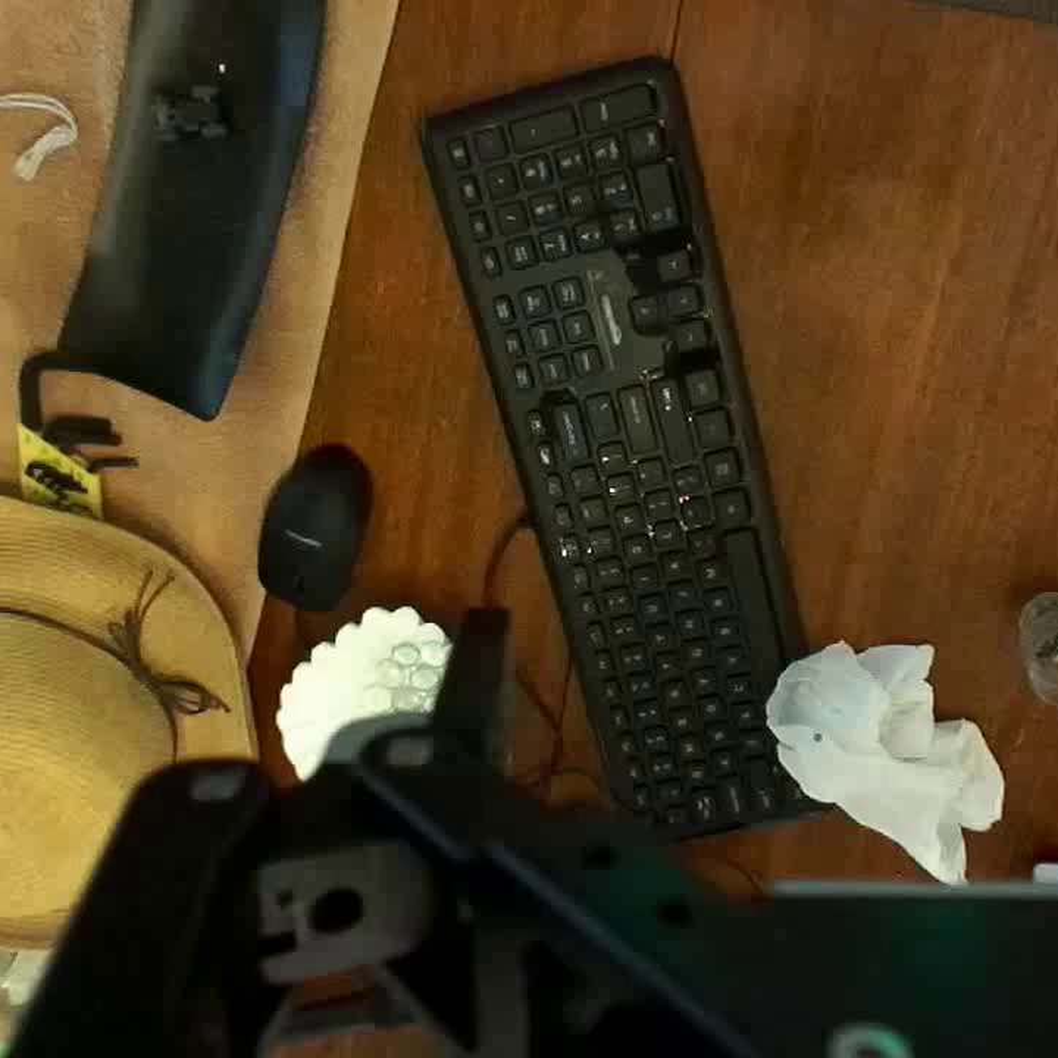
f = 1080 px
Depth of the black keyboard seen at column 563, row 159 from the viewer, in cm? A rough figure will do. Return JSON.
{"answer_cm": 55}
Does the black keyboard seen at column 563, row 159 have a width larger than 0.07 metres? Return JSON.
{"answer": true}
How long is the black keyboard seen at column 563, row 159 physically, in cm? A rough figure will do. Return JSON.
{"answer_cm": 44}
